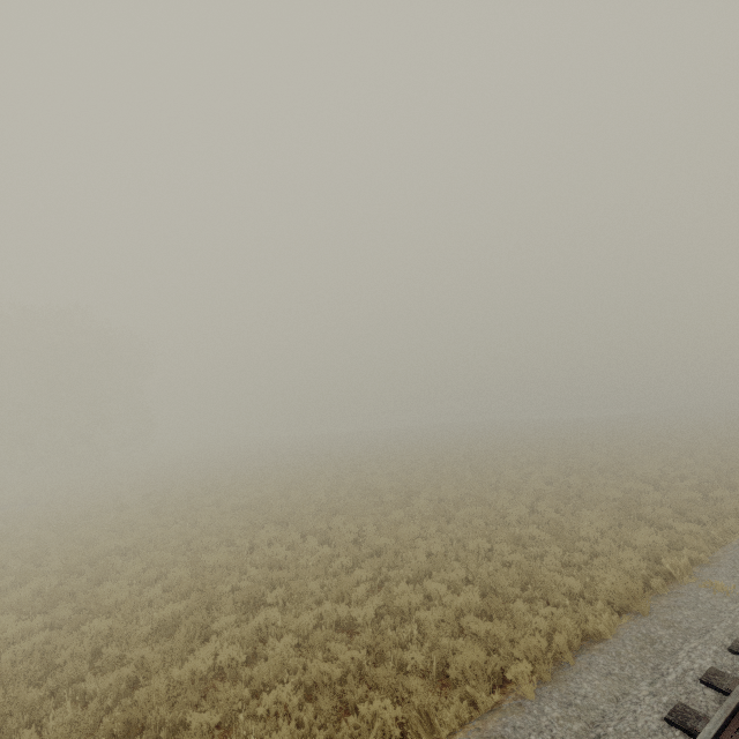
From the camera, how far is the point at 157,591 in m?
10.1

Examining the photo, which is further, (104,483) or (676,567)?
(104,483)

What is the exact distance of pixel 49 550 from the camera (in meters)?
15.2

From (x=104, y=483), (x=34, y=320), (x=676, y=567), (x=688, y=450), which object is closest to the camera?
(x=676, y=567)

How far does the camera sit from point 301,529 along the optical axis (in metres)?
14.5

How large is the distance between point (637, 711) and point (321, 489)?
17.7 m

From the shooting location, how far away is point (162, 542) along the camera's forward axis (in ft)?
44.3

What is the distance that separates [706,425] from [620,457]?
21246mm

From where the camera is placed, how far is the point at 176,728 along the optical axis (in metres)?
5.83

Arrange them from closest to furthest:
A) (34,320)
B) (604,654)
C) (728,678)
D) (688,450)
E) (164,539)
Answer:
(728,678) < (604,654) < (164,539) < (688,450) < (34,320)

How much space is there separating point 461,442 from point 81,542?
30.7 m

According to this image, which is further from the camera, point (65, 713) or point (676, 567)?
point (676, 567)

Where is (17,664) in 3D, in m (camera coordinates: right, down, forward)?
(-6.67, 5.60, 7.01)

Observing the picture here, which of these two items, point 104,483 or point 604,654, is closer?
point 604,654

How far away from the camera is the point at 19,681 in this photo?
7.05 metres

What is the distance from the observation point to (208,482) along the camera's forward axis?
2594 centimetres

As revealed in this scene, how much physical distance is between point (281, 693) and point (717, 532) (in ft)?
41.1

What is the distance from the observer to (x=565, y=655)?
6172 millimetres

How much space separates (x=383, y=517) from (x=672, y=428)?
32402mm

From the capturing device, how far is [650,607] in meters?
7.43

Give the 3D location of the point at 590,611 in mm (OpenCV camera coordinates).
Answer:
(4542, 4969, 7590)
